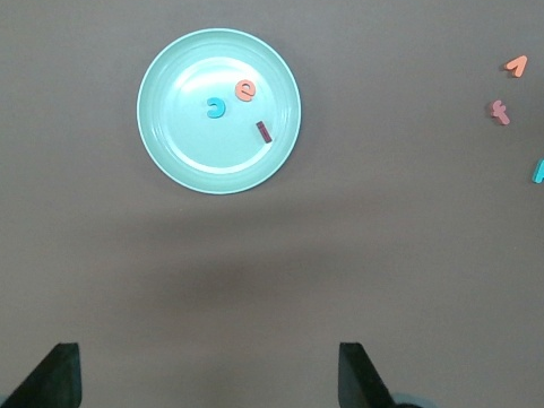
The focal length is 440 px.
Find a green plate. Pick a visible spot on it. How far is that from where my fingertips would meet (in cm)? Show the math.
Where the fingertips would meet: pixel (211, 352), depth ≈ 16.4 cm
Green plate: pixel (210, 154), depth ≈ 55.4 cm
Forward = object depth − fingertip depth = 55.4 − 16.4 = 39.0 cm
Right of the fingertips ≈ -2.5 cm
Down from the fingertips ≈ -10.3 cm
Distance = √(forward² + right² + down²) = √(39.0² + (-2.5)² + (-10.3)²) = 40.4 cm
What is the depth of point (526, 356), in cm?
60.7
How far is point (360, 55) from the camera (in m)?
0.541
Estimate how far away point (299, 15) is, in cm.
53.3
